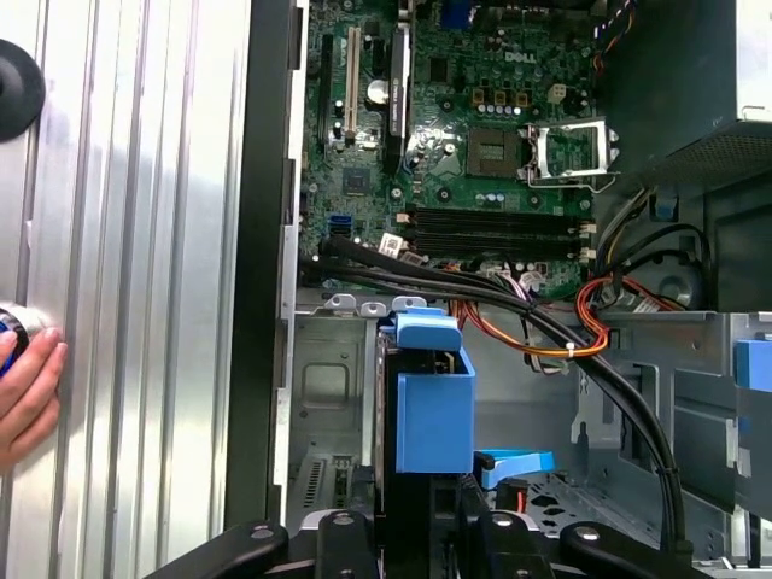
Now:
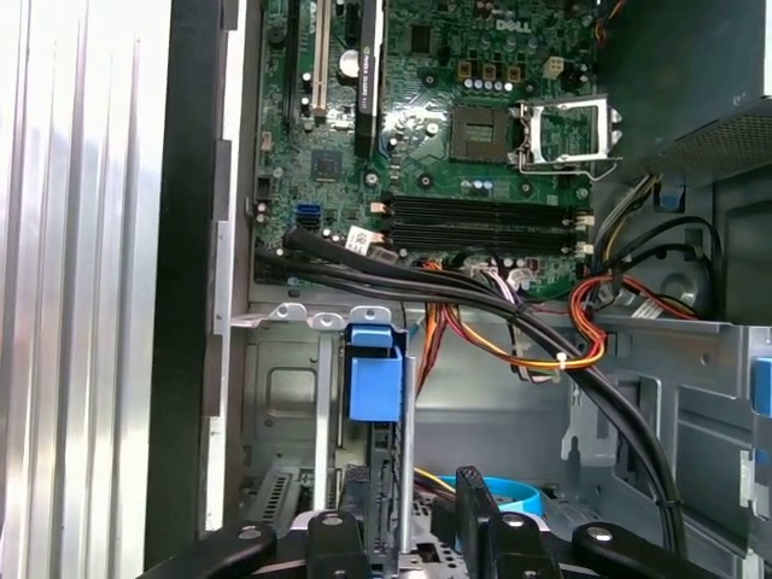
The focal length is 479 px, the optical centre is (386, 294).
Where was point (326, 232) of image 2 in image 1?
[356, 240]
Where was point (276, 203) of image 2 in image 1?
[312, 215]
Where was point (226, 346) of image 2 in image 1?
[291, 329]
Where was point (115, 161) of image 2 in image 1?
[166, 178]
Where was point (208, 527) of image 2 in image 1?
[275, 482]
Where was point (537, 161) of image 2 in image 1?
[544, 176]
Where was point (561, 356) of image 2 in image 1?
[570, 345]
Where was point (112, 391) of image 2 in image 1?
[162, 385]
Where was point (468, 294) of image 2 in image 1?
[486, 293]
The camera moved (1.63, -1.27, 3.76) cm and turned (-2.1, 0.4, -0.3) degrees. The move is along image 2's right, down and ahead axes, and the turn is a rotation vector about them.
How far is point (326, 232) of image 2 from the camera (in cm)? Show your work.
Match in image 1: (356, 240)
Lens distortion: small
Without the rotation = (356, 240) rotated by (2.1, -0.4, 0.3) degrees = (353, 222)
Parallax in x = 353 - 326 = 27 px
Pixels from centre = 353 - 386 = -33 px
Depth = (focal length * move right - pixels from centre * move ahead) / parallax = (479 * 1.63 - (-33) * 3.76) / 27 = (780.77 - (-124.08)) / 27 = 904.85 / 27 = 33.5 cm
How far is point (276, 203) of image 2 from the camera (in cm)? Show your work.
Match in image 1: (312, 215)
Lens distortion: small
Without the rotation = (312, 215) rotated by (2.1, -0.4, 0.3) degrees = (309, 196)
Parallax in x = 309 - 276 = 33 px
Pixels from centre = 309 - 386 = -77 px
Depth = (focal length * move right - pixels from centre * move ahead) / parallax = (479 * 1.63 - (-77) * 3.76) / 33 = (780.77 - (-289.52)) / 33 = 1070.29 / 33 = 32.4 cm
